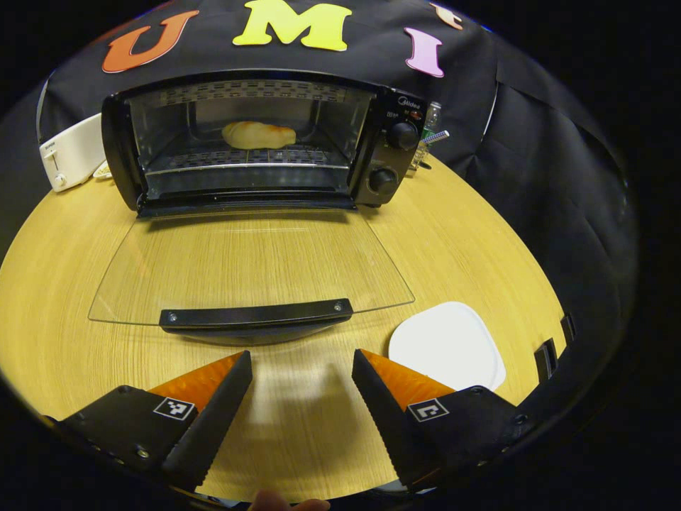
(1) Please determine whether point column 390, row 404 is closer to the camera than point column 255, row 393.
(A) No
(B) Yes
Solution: (B) Yes
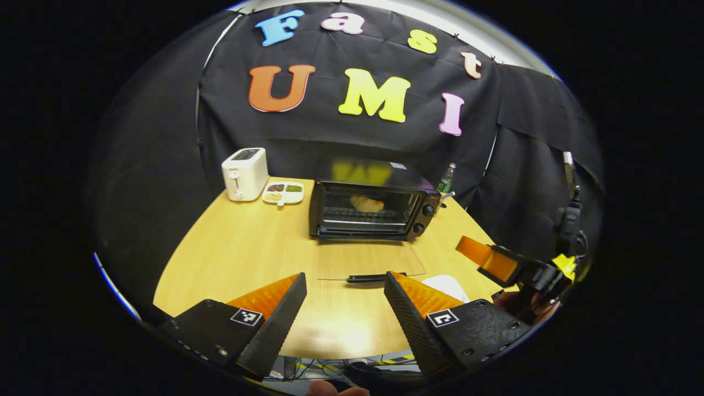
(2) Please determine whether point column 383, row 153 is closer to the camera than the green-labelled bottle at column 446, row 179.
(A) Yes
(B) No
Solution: (B) No
